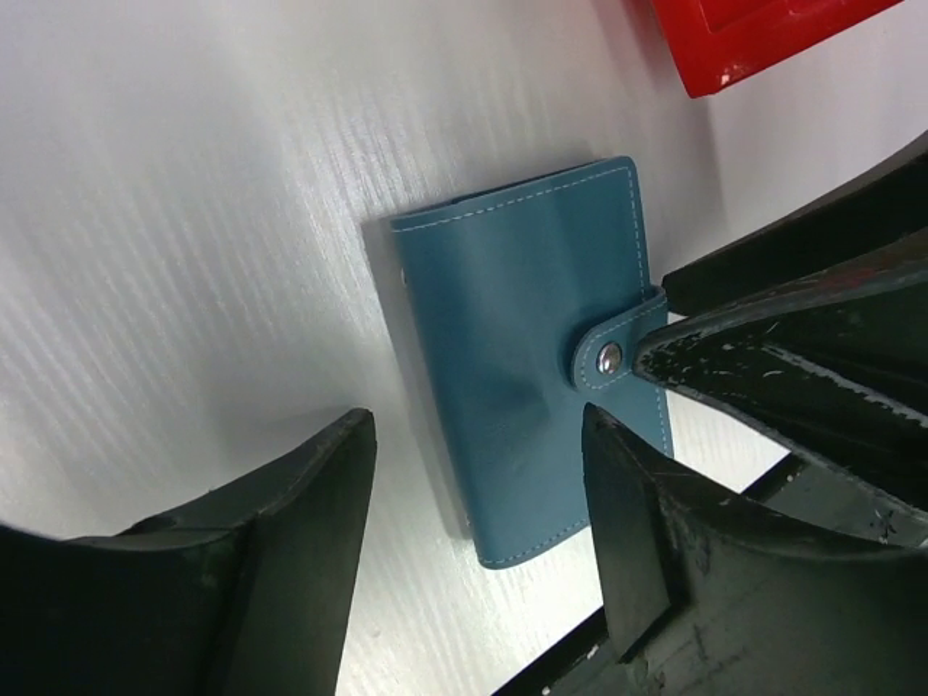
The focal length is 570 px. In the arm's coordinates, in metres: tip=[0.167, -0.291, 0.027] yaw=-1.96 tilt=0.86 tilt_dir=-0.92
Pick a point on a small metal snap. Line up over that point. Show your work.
Small metal snap: at (611, 354)
Going straight down, the gripper lands at: (475, 421)
Error right in the picture ~ 0.044 m
Error up in the picture ~ 0.015 m
Picture right, in the arm's axes = (cos(yaw), sin(yaw)) = (cos(-1.96), sin(-1.96)) = (-0.379, -0.925)
Picture up, in the arm's axes = (-sin(yaw), cos(yaw)) = (0.925, -0.379)
Move = error right * picture right + error up * picture up = 0.044 * (-0.379, -0.925) + 0.015 * (0.925, -0.379) = (-0.003, -0.046) m
Target = tip + move = (0.167, -0.291) + (-0.003, -0.046) = (0.164, -0.337) m
Length of the move = sqrt((-0.003)**2 + (-0.046)**2) = 0.046 m
Lined up before the move (within 0.02 m)? 0.046 >= 0.02, so no
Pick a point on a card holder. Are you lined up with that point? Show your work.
Card holder: at (532, 297)
Going straight down, the gripper lands at: (475, 421)
Error right in the picture ~ 0.017 m
Error up in the picture ~ 0.032 m
Picture right, in the arm's axes = (cos(yaw), sin(yaw)) = (cos(-1.96), sin(-1.96)) = (-0.379, -0.925)
Picture up, in the arm's axes = (-sin(yaw), cos(yaw)) = (0.925, -0.379)
Move = error right * picture right + error up * picture up = 0.017 * (-0.379, -0.925) + 0.032 * (0.925, -0.379) = (0.023, -0.028) m
Target = tip + move = (0.167, -0.291) + (0.023, -0.028) = (0.190, -0.319) m
Length of the move = sqrt(0.023**2 + (-0.028)**2) = 0.036 m
Lined up (within 0.02 m)? 0.036 >= 0.02, so no
